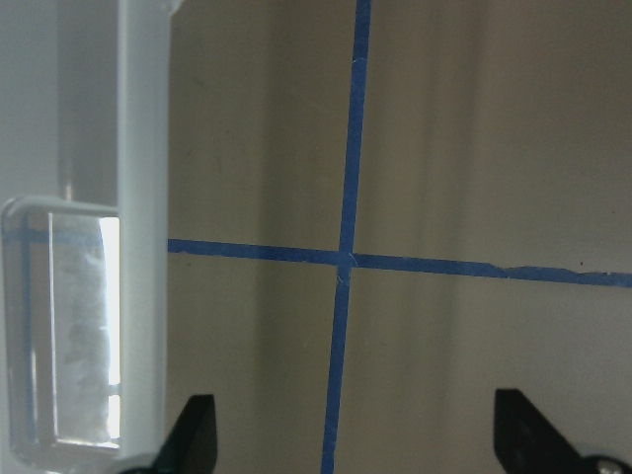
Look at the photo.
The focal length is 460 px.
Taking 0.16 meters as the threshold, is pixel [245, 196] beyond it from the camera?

Yes.

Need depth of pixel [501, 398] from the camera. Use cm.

Around 14.0 centimeters.

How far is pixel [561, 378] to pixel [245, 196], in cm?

Around 26.4 centimeters.

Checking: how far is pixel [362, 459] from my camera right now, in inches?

Around 13.7 inches.

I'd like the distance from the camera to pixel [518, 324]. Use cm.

Around 32.9 centimeters.

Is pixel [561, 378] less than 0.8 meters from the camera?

Yes.

